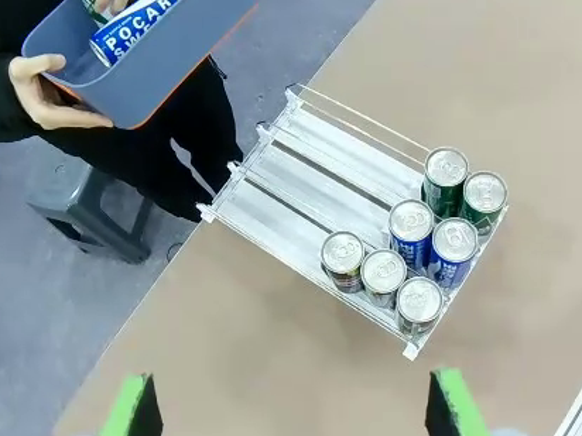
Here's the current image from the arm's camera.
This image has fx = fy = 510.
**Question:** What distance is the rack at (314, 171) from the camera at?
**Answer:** around 75.5cm

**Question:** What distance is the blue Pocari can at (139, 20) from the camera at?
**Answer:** around 57.1cm

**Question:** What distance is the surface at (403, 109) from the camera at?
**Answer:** around 76.4cm

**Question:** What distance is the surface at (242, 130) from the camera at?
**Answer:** around 190.7cm

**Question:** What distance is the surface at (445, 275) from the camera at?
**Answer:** around 58.7cm

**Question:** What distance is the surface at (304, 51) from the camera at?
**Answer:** around 198.5cm

